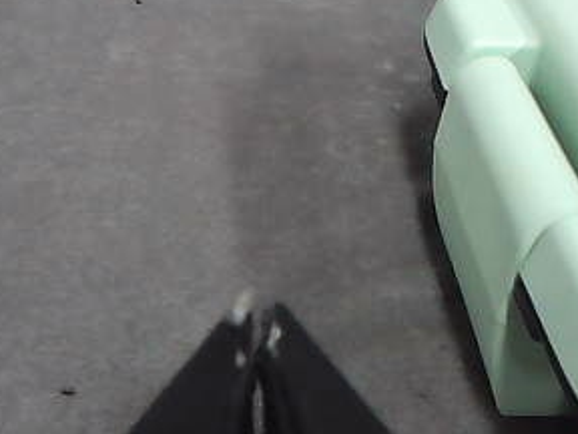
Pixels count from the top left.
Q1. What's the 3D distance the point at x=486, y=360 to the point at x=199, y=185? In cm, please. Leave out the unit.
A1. 13

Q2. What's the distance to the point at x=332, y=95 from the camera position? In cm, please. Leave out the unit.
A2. 39

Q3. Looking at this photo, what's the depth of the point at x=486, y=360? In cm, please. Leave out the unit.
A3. 26

